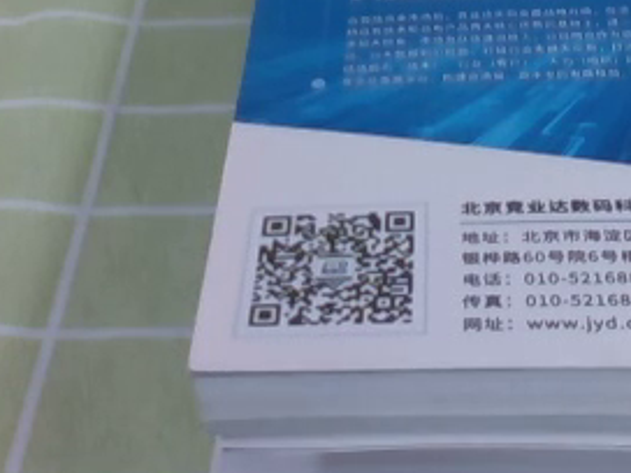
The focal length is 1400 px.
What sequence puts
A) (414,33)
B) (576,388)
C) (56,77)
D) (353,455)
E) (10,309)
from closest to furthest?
(576,388)
(353,455)
(414,33)
(10,309)
(56,77)

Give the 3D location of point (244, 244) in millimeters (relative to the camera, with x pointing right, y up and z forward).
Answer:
(-12, -1, 246)

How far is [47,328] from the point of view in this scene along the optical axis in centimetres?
31.3

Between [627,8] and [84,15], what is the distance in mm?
176

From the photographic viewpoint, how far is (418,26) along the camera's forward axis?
28.8 centimetres

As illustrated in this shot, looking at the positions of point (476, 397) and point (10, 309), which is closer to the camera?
point (476, 397)

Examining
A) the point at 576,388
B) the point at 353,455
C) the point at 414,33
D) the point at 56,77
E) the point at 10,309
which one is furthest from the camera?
the point at 56,77

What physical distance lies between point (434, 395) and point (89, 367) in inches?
4.01

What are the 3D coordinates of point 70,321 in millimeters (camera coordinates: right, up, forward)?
(-54, -19, 315)

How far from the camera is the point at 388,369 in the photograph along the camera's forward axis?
224 mm

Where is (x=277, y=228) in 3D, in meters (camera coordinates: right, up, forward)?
(-0.007, 0.001, 0.248)

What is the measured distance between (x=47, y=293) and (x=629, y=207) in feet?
0.460

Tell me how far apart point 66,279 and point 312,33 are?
0.275 ft

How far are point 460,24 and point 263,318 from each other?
8.8cm

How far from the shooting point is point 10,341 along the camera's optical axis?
311mm

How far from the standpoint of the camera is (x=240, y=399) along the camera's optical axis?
231mm

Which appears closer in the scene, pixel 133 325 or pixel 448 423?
pixel 448 423

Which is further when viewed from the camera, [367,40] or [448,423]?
[367,40]

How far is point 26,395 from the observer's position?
300mm

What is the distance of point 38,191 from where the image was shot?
348mm

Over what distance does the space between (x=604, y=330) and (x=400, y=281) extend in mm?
35

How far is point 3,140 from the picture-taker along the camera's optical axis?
36.4 centimetres

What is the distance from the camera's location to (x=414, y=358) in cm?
22.5
